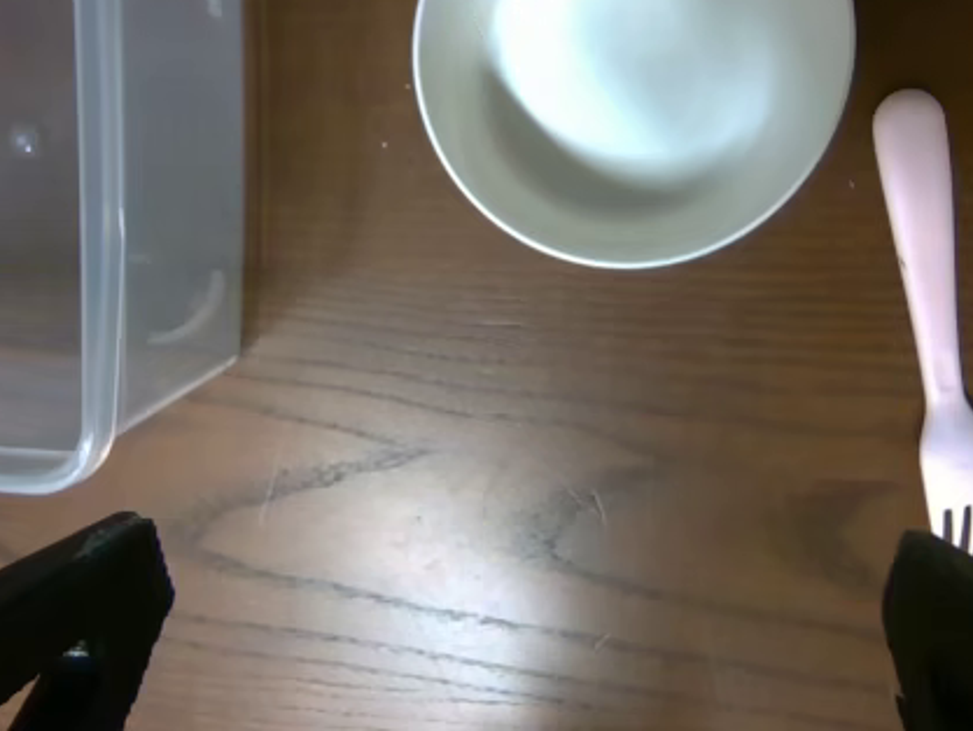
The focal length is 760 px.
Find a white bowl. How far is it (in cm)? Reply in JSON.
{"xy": [631, 45], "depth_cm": 24.8}
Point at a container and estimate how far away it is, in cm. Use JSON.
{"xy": [10, 99], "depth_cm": 27.5}
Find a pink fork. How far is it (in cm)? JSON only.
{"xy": [911, 145], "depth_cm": 23.7}
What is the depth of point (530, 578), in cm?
27.8
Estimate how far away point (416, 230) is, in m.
0.266
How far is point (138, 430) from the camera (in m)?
0.288
